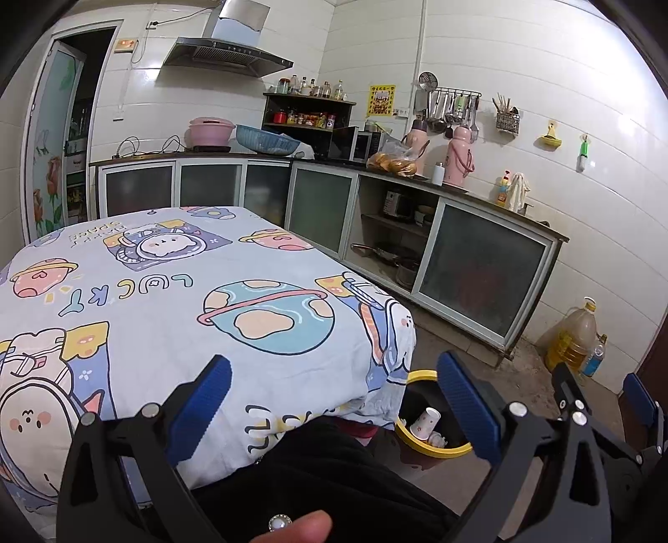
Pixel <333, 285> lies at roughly 43.4 cm from the camera.
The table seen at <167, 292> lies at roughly 31.5 cm from the camera.
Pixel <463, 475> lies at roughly 58.9 cm from the camera.
